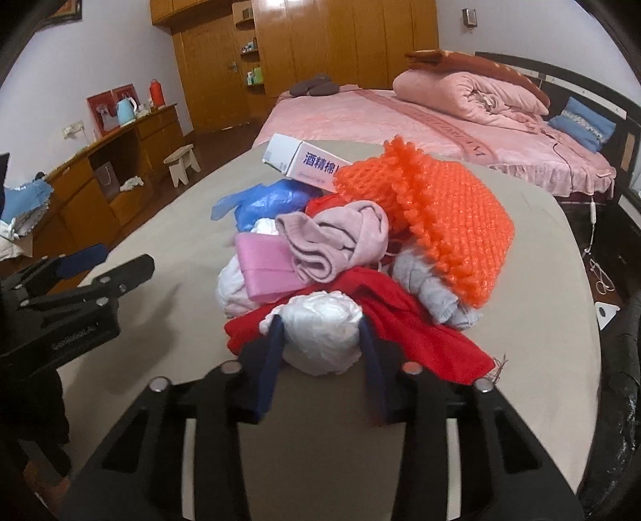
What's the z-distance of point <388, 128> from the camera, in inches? approximately 26.2in
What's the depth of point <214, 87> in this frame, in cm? approximately 261.8cm
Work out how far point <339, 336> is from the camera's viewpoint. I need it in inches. approximately 4.2in
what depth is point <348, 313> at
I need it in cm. approximately 11.1cm
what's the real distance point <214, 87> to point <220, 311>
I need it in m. approximately 3.835m
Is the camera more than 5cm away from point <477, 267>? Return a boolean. true
